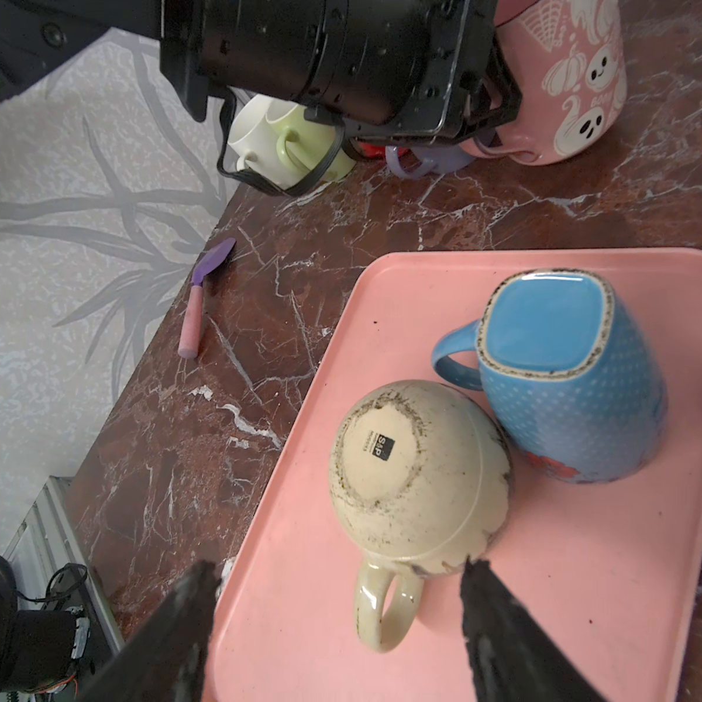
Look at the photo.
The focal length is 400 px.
To fix the centring error on the blue mug, should the camera be rotated right or left?
Answer:
right
To retreat from the blue mug, should a gripper at the image's centre head left or right in the picture?
Answer:
left
In the picture, is moving to the pink tray at pixel <595, 557> from the centre a move away from or towards the right edge?
Answer:
towards
